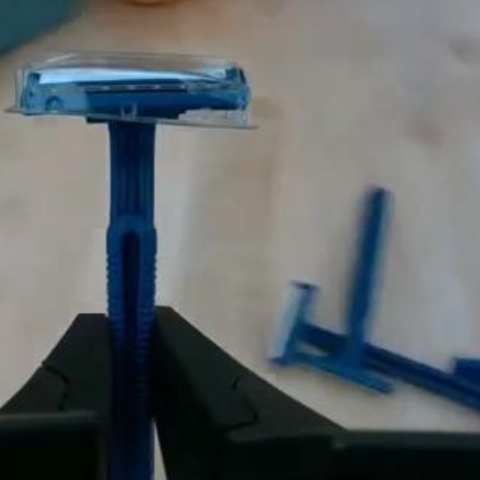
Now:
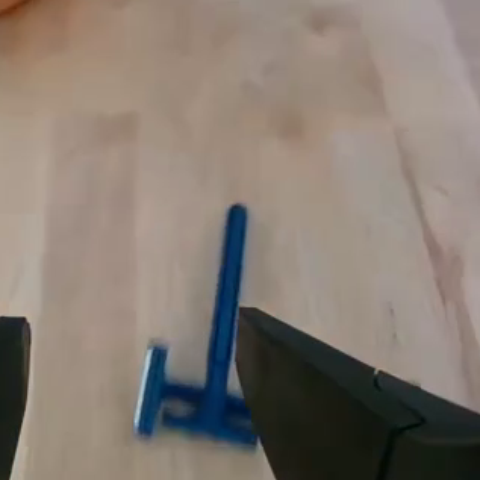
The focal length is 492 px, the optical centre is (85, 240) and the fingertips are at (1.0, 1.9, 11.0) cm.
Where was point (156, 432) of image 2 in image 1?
[290, 363]
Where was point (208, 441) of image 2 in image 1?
[339, 380]
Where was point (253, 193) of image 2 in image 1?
[390, 181]
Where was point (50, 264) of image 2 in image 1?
[197, 212]
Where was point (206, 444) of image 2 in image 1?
[338, 382]
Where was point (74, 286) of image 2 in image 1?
[219, 233]
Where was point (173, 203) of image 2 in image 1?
[315, 179]
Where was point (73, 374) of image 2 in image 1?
[213, 304]
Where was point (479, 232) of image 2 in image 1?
out of view
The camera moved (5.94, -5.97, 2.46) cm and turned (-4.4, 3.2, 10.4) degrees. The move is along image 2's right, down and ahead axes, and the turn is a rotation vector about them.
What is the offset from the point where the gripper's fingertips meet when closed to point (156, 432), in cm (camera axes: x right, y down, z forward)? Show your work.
In image 1: (290, 363)
Lens distortion: small
Without the rotation = (290, 363) rotated by (4.4, -3.2, -10.4) degrees = (271, 287)
Shift in y = 287 - 432 = -145 px
Pixels from centre = 287 - 240 = 47 px
Depth = (focal length * move down - pixels from centre * move ahead) / shift = (492 * (-5.97) - 47 * 2.46) / (-145) = (-2937.24 - 115.62) / (-145) = -3052.86 / (-145) = 21.1 cm
Right of the camera = (x - centre x) * depth / focal length = (156 - 85) * 21.1 / 492 = 3.0 cm
Down from the camera = (y - centre y) * depth / focal length = (432 - 240) * 21.1 / 492 = 8.2 cm
From the fingertips = (right, down, depth) - fingertips = (3.0, 8.2, 21.1) - (1.0, 1.9, 11.0) = (2.0, 6.3, 10.1) cm
Is that point where the fingertips would close? no
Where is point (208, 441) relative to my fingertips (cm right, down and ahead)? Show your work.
In image 1: (339, 380)
Lens distortion: small
Without the rotation = (339, 380) rotated by (4.4, -3.2, -10.4) degrees = (318, 294)
Shift in y = 294 - 441 = -147 px
Pixels from centre = 294 - 240 = 54 px
Depth = (focal length * move down - pixels from centre * move ahead) / shift = (492 * (-5.97) - 54 * 2.46) / (-147) = (-2937.24 - 132.84) / (-147) = -3070.08 / (-147) = 20.9 cm
Right of the camera = (x - centre x) * depth / focal length = (208 - 85) * 20.9 / 492 = 5.2 cm
Down from the camera = (y - centre y) * depth / focal length = (441 - 240) * 20.9 / 492 = 8.5 cm
From the fingertips = (right, down, depth) - fingertips = (5.2, 8.5, 20.9) - (1.0, 1.9, 11.0) = (4.2, 6.6, 9.9) cm
Is that point where the fingertips would close? no
